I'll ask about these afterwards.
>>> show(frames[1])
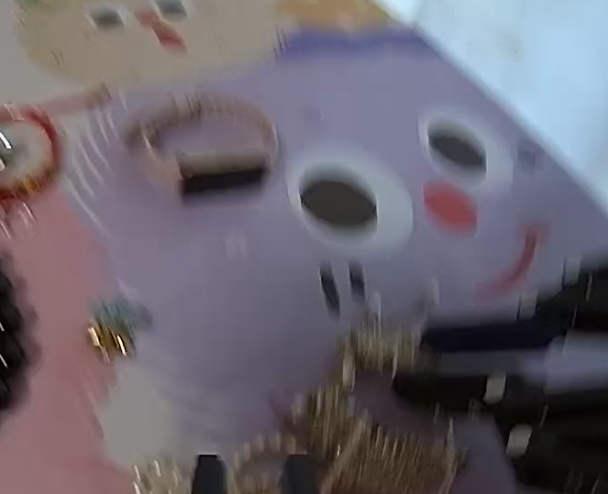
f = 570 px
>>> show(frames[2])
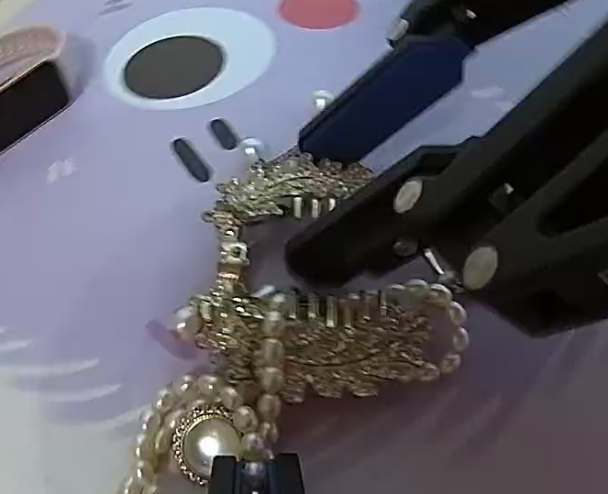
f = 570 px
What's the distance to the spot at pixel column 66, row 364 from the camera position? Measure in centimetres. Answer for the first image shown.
20.1 cm
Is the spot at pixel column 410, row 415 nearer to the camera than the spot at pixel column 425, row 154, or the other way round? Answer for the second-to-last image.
the spot at pixel column 410, row 415
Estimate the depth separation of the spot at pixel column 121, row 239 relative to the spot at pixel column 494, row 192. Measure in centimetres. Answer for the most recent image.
7.3 cm
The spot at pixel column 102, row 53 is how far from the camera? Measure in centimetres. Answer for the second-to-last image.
31.0 cm
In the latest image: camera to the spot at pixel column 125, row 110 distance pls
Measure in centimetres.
19.6 cm
